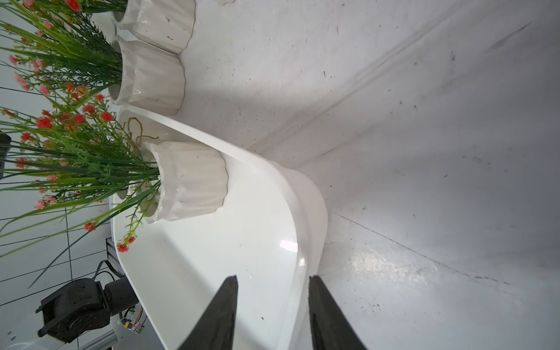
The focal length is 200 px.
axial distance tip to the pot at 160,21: 9.8 inches
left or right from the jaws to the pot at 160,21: left
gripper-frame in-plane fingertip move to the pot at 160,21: 5.9 inches left, 5.6 inches up
